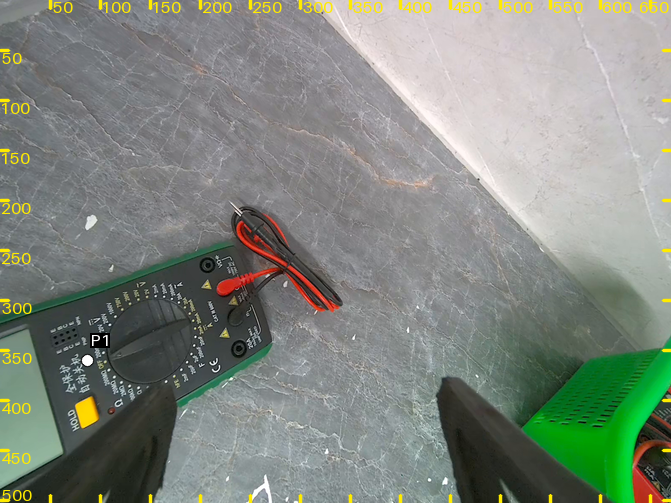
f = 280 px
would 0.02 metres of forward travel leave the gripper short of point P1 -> Yes.
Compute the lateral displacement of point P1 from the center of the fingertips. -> 0.119 metres left.
